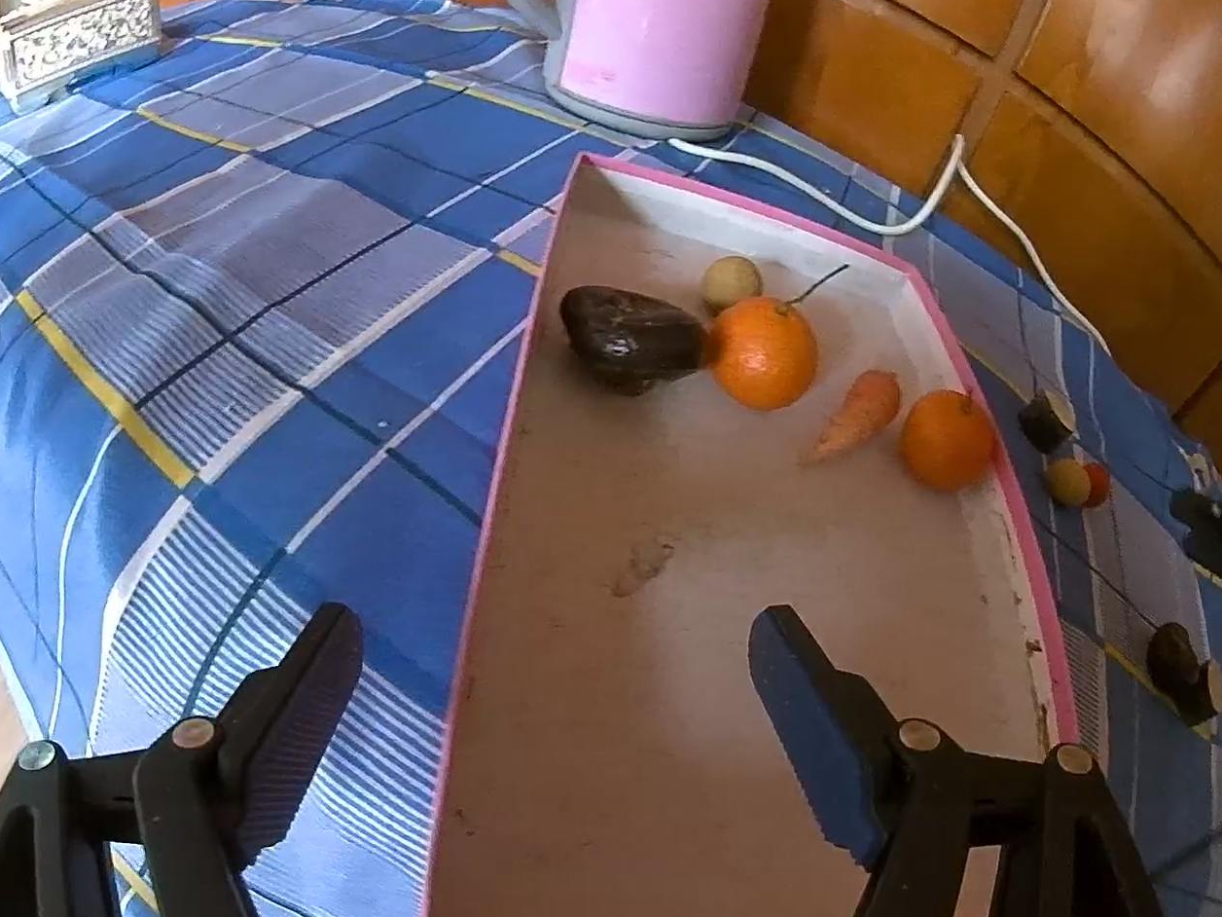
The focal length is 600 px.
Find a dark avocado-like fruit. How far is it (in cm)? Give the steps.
Location: (628, 348)
Opposite edges: (564, 327), (705, 362)
Apparent size = √((705 - 564)² + (362 - 327)²) = 145 px
Actual size ≈ 4.8 cm
Depth = focal length · actual size / apparent size = 600 · 4.8 / 145 = 19.9 cm
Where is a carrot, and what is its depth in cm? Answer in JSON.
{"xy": [856, 417], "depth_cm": 20.4}
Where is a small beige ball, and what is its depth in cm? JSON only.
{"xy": [732, 282], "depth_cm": 23.0}
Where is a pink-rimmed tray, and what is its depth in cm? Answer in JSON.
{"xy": [1031, 548], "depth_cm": 16.4}
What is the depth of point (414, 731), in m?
0.133
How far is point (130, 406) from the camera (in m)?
0.164
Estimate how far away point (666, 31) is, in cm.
30.7
